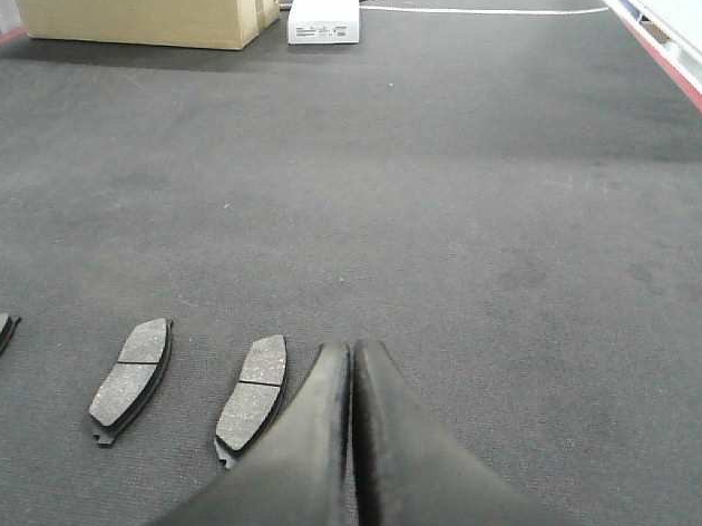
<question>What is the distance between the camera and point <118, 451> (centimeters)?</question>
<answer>Its depth is about 37.5 cm.</answer>
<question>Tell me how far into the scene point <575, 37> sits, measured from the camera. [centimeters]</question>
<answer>Estimated at 109.6 cm.</answer>
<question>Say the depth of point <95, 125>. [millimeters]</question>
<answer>Point <95, 125> sits about 783 mm away.</answer>
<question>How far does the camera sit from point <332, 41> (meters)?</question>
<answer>1.070 m.</answer>
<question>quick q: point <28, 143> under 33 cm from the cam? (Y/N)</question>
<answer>N</answer>
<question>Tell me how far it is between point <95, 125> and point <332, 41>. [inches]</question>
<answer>Best guess: 19.6 in.</answer>
